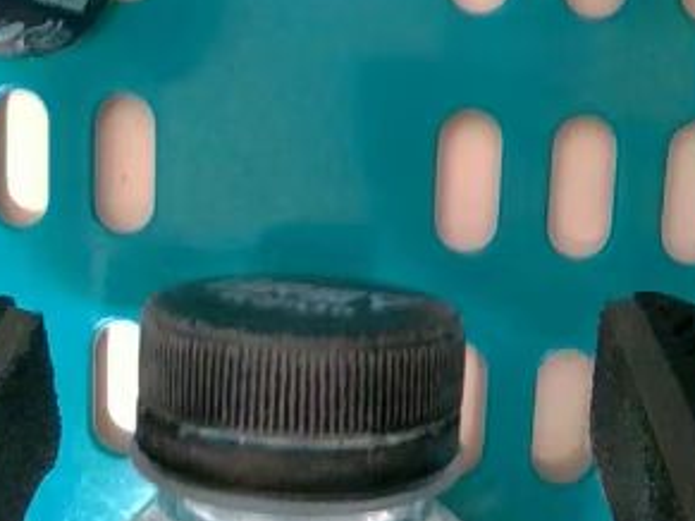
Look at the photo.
what depth is the point at (189, 92) at roughly 0.152 meters
distance from camera to the point at (242, 101)? roughly 0.151 meters
How far back is the point at (545, 299) relative to the point at (180, 345), as seen by the camera? roughly 0.048 meters
need distance the point at (34, 115) to the point at (189, 92) roughly 0.026 meters
Distance of the point at (34, 115) from the lens? roughly 0.155 meters
How far would I have to move to get from the point at (242, 101) to the point at (75, 228) in a straight line? roughly 0.035 meters
Next, the distance between the point at (41, 209) and the point at (545, 299). roughly 0.085 meters
